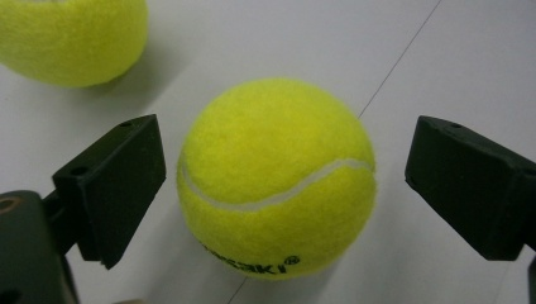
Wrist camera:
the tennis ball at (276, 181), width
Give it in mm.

56 millimetres

